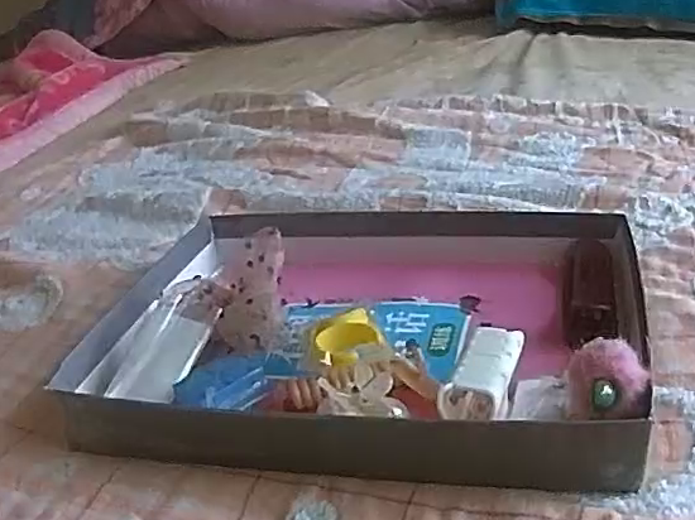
Is the pink fuzzy ball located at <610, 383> over 7 centimetres across? Return a boolean. false
Should the pink fuzzy ball be moved right or left so that it lands in the horizontal middle of the photo? left
Moving the pink fuzzy ball horizontally to reach the shallow dark box located at <413, 452>: right or left? left
